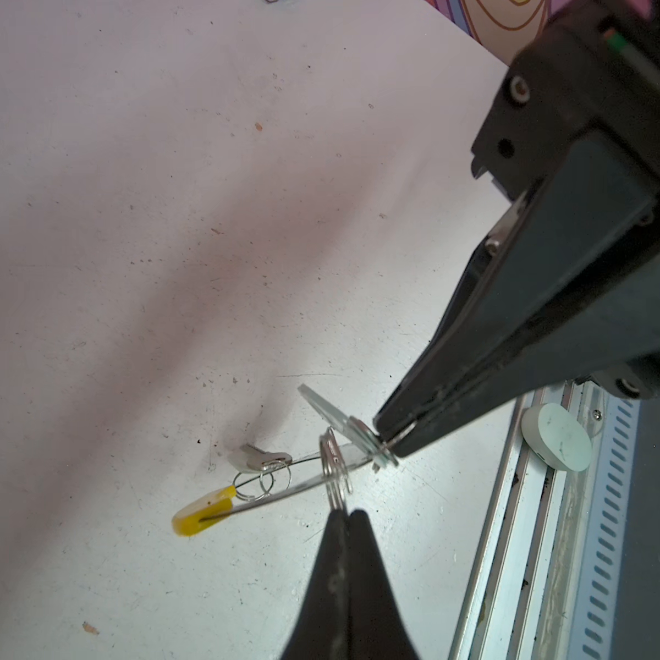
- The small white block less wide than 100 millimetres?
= yes
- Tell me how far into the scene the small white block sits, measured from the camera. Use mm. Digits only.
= 307
